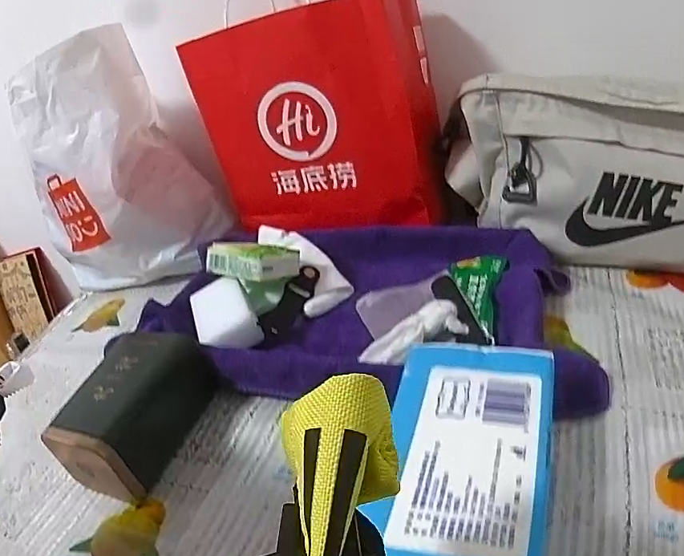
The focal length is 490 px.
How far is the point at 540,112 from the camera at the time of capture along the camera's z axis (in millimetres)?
413

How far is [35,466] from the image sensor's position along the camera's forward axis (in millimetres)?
355

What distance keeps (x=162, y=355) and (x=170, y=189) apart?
0.865 feet

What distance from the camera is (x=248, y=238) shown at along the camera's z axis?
0.551m

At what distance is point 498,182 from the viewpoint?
18.23 inches

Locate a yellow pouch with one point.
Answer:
[340,432]

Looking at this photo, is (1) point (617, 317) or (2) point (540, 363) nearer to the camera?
(2) point (540, 363)

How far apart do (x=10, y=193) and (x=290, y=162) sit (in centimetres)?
66.7

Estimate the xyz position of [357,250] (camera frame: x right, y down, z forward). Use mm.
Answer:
(16, -28, 510)

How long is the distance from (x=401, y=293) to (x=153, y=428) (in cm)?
23.8

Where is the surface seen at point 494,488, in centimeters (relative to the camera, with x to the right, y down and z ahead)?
(7.1, 9.2, 20.1)

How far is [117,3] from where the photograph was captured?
0.573 m

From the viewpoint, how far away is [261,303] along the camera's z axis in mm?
431

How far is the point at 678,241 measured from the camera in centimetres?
38.6

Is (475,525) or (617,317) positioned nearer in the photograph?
(475,525)

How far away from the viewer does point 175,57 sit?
0.603 meters

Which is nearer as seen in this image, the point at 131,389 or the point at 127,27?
the point at 131,389

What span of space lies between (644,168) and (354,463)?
0.421m
